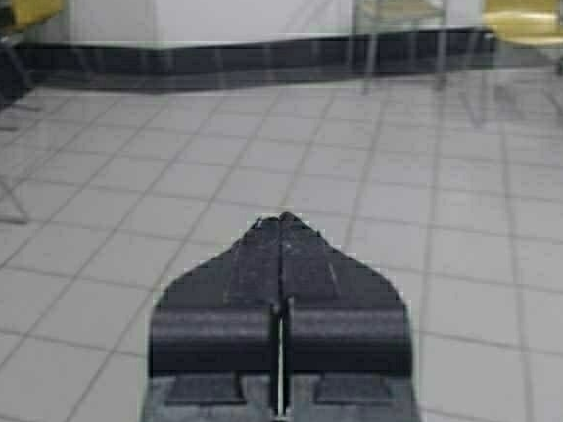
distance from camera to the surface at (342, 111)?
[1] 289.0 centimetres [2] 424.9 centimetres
[1] 289.0 centimetres
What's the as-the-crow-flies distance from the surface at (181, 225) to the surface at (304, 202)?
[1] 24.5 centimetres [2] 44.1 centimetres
[2] 44.1 centimetres
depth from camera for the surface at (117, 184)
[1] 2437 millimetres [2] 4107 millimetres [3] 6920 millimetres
[1] 2437 millimetres
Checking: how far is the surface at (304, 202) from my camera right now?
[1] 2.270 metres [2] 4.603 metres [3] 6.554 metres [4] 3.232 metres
[1] 2.270 metres
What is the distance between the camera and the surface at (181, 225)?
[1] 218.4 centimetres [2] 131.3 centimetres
[1] 218.4 centimetres
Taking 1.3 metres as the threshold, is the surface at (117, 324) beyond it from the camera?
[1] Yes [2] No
[1] Yes
